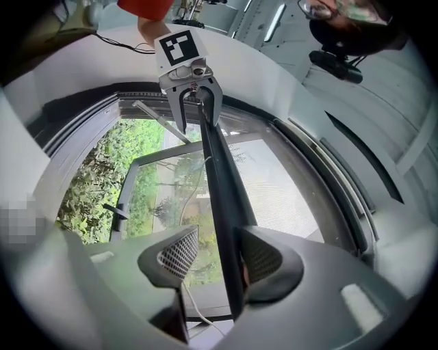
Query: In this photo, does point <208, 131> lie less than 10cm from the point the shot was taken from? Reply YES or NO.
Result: NO
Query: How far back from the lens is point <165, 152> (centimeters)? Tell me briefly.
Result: From where the picture was taken, point <165, 152> is about 51.0cm away.
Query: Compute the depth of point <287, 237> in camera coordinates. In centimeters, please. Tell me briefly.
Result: From the viewpoint of this photo, point <287, 237> is 6.1cm away.
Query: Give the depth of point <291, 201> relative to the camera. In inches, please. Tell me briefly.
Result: The estimated depth of point <291, 201> from the camera is 12.1in.
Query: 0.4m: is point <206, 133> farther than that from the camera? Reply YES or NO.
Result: NO
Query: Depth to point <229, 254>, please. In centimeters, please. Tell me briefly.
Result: The distance from the camera to point <229, 254> is 8.7cm.
